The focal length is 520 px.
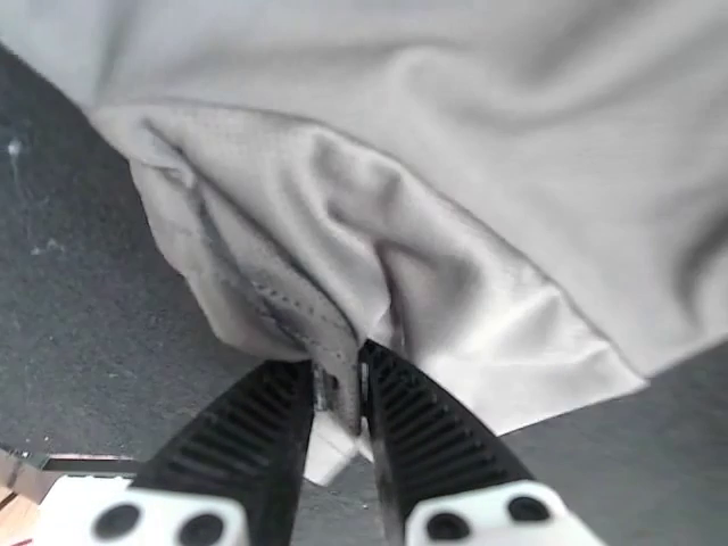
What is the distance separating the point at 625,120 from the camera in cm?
12.0

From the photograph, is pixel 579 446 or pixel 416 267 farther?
pixel 579 446

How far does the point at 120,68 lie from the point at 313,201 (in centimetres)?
5.5

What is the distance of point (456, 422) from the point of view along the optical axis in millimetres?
99

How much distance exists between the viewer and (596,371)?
16.1cm

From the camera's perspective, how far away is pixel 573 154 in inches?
4.96

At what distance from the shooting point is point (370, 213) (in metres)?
0.14

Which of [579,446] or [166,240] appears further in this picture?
[579,446]

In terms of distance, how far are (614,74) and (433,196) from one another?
4.8 centimetres

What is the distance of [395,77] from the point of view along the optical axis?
0.12 meters

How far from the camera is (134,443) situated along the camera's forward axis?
23.4cm

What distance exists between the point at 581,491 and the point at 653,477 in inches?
1.11

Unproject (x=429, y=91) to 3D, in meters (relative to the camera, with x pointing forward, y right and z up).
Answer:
(0.119, 0.016, 0.040)

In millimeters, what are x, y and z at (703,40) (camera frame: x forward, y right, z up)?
(108, 72, 47)

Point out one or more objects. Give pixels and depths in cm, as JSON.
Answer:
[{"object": "grey shirt", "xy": [455, 171], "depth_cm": 13.0}]

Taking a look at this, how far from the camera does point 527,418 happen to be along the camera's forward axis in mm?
176

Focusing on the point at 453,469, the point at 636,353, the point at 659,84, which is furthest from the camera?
the point at 636,353

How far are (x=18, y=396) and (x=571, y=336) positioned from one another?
0.23 meters
